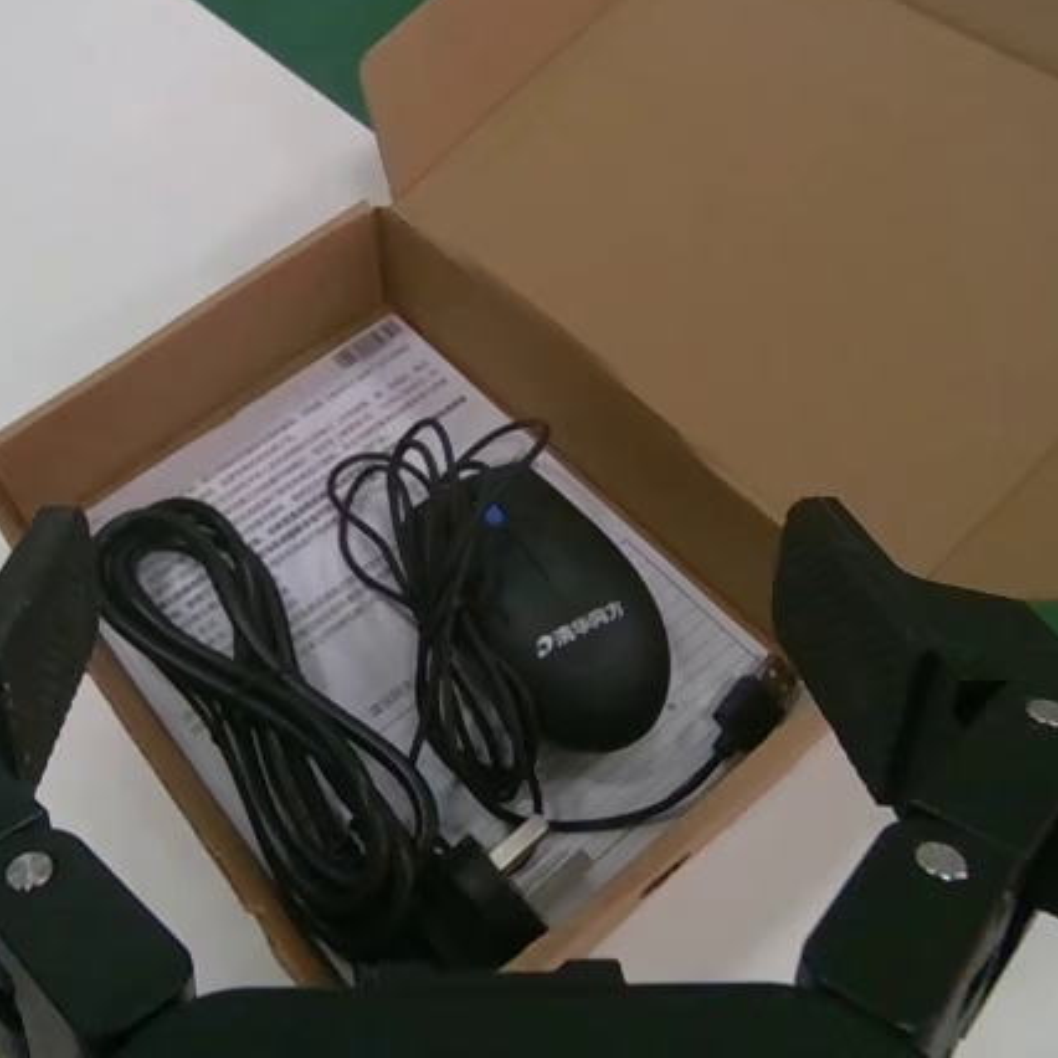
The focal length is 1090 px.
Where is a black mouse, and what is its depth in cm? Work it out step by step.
Location: (565, 612)
Opposite edges: (474, 477), (643, 735)
Span in the image = √((643 − 474)² + (735 − 477)²) = 308 px
True span ≈ 9.8 cm
Distance = focal length × true span / span in the image = 1090 × 9.8 / 308 = 34.7 cm
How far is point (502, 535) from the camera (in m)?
0.340
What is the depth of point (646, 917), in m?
0.304
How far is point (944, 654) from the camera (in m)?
0.109
